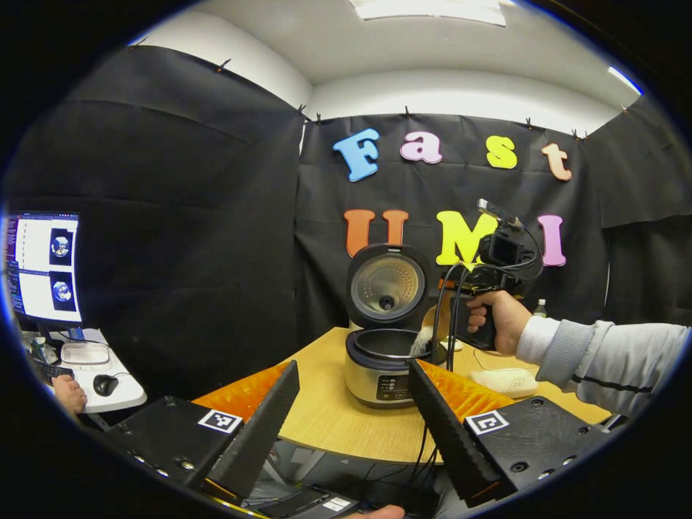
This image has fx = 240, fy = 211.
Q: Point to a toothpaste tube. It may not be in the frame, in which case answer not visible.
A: not visible
Q: Who's closer to the camera, point (163, 290) or the rice cooker? It may not be in the frame, in which case answer not visible.
A: The rice cooker.
Q: Find the wooden table and give the pixel. It may not be in the frame, in which case answer not visible.
A: (335, 429)
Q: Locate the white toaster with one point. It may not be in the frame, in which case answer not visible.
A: not visible
